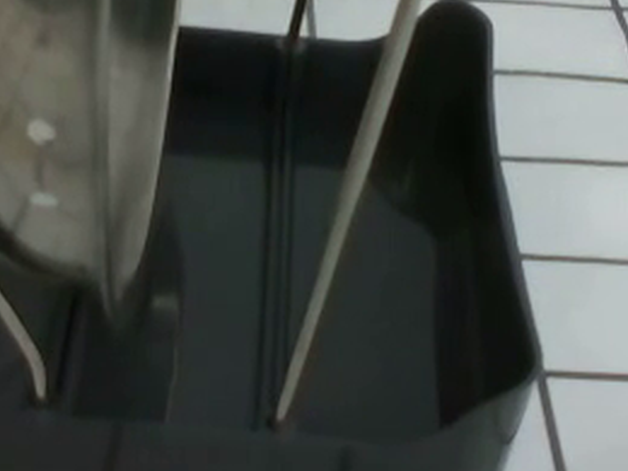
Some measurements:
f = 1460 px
what's the real distance the spot at <445, 358> to the spot at <605, 155>
In cm, please.
About 9.7 cm.

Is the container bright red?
No, the container is dark grey or black.

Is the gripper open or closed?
It isn't possible to tell from this photo whether the gripper is open or closed.

Is the separation between the spot at <537, 10> and the camera under 25 cm?
No.

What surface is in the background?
The background is a white surface with dark lines, like tiles.

For the log: distance between the spot at <78, 13> and the spot at <590, 165> in cm?
About 22.9 cm.

What is the distance between the camera and the spot at <18, 206> in cm?
About 23.0 cm.

